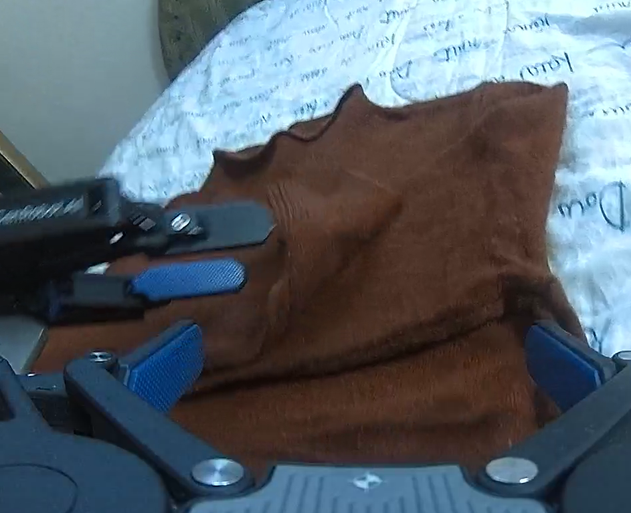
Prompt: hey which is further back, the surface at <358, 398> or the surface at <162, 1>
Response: surface at <162, 1>

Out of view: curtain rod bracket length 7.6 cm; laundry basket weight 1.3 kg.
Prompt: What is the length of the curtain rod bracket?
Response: 7.6 cm

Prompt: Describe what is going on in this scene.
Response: A brown knitted garment lies creased on a bed or similar surface covered with a sheet. Gripper jaws reach in from the bottom edge, and another gripper extends over the garment from the left. A plain pale wall is visible at the upper left.

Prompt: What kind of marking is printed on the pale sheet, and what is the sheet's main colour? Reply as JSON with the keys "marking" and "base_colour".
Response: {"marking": "handwriting-style lettering", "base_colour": "white"}

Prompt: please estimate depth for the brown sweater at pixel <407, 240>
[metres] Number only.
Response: 0.245

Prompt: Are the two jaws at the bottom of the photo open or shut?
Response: Open, spread apart

